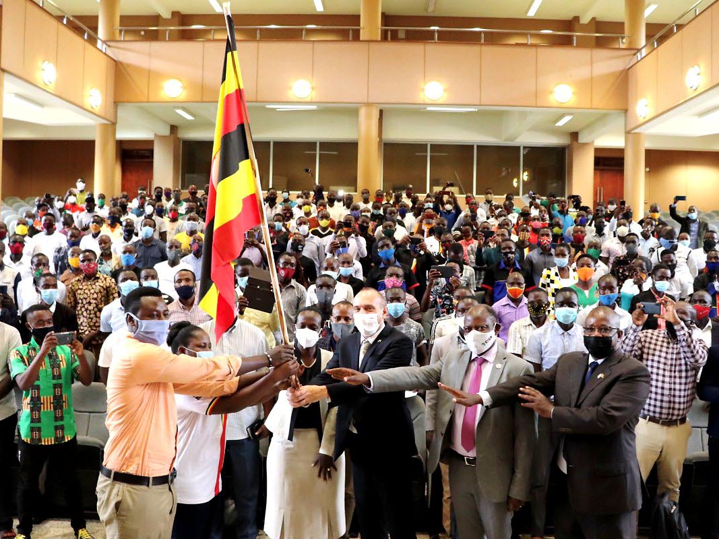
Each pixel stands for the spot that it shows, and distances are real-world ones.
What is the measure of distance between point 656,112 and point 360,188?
23.8 feet

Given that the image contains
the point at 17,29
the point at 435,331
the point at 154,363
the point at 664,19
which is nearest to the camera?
the point at 154,363

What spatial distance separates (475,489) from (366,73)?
16.1 metres

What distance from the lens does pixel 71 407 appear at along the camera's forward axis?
5653 mm

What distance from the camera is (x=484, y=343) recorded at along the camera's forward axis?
464 cm

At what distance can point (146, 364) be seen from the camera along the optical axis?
3547mm

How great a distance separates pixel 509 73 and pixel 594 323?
1610 centimetres

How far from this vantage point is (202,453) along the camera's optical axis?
4365mm

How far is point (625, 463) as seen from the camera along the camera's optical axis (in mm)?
4226

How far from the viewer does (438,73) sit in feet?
63.5

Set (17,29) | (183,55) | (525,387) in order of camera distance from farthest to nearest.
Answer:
(183,55)
(17,29)
(525,387)

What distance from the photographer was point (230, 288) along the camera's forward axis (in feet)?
12.7

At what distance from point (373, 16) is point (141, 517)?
18.0 m

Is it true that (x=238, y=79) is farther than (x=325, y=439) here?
No

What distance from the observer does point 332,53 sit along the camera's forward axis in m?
19.4

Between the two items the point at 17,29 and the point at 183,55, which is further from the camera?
the point at 183,55

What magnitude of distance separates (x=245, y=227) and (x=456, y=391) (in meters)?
1.49

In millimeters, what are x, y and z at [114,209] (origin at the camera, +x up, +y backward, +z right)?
(1010, -13140, -4090)

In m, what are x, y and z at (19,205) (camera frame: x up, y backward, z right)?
(1.53, -18.96, -8.17)

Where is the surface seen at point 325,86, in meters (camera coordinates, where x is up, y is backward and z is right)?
(4.57, -19.44, -0.86)

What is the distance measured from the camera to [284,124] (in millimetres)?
22969

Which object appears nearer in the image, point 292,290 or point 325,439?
point 325,439

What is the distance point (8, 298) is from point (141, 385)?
17.4ft
